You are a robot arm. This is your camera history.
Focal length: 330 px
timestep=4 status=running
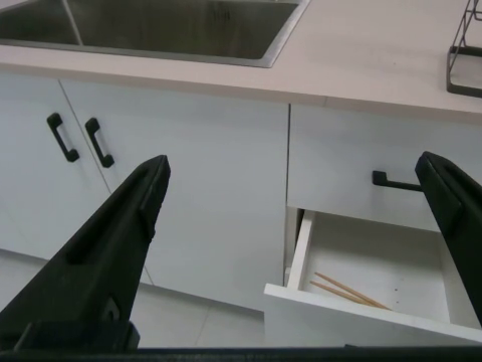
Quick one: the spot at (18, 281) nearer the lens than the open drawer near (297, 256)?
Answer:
No.
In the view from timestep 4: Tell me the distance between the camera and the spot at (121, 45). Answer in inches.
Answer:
38.9 in.
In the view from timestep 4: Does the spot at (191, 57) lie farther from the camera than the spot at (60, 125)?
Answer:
No.
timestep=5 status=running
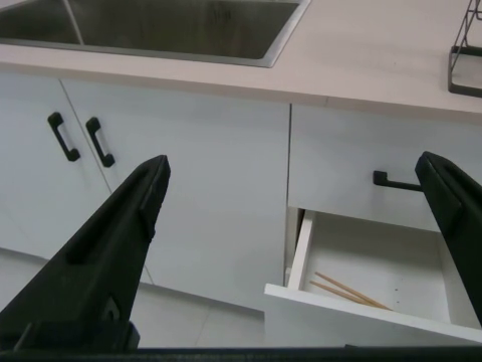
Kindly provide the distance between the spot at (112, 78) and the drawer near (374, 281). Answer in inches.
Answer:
24.5 in.
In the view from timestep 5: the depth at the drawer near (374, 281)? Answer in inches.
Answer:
26.3 in.
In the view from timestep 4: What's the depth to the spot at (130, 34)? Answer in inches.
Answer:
37.9 in.
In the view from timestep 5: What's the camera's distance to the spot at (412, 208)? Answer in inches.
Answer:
20.6 in.
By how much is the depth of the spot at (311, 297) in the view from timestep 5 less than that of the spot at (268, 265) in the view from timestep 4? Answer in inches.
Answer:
10.5 in.
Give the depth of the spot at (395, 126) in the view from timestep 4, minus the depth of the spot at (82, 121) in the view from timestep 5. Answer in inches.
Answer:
-7.2 in.
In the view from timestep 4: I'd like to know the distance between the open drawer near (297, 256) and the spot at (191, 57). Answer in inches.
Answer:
15.0 in.
